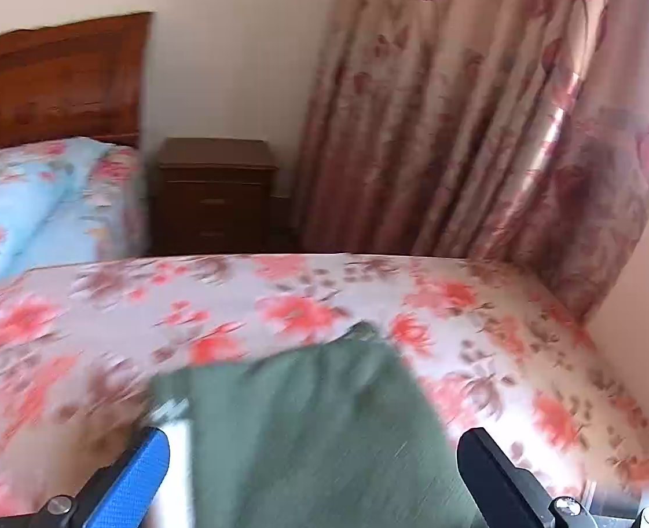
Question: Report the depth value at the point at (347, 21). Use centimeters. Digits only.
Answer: 107.6

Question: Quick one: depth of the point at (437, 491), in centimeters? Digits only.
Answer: 15.2

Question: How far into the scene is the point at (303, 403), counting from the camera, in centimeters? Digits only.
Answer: 19.6

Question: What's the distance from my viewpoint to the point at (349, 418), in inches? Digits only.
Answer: 7.6

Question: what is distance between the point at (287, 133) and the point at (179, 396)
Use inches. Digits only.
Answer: 61.2

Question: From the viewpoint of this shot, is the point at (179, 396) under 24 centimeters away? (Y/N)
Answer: Y.

